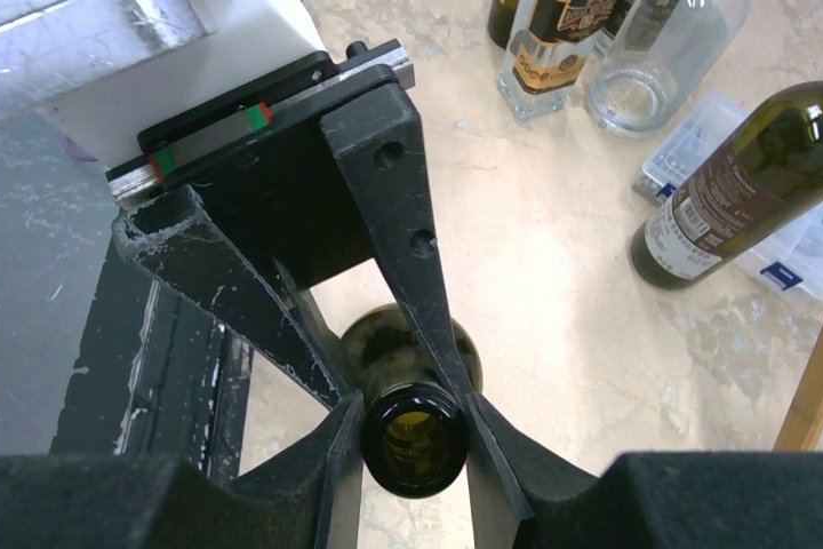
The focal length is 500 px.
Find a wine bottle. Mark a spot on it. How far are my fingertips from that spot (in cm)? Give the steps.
Where the fingertips would meet: at (415, 403), depth ≈ 14.6 cm
Wine bottle: at (804, 145), depth ≈ 29.7 cm
Forward = object depth - fingertip depth = 29.7 - 14.6 = 15.1 cm
Right of the fingertips ≈ 23.3 cm
Down from the fingertips ≈ -11.7 cm
Total distance = sqrt(forward^2 + right^2 + down^2) = sqrt(15.1^2 + 23.3^2 + (-11.7)^2) = 30.1 cm
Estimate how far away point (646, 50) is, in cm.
46.8
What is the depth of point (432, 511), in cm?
37.9
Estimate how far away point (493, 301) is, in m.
0.45
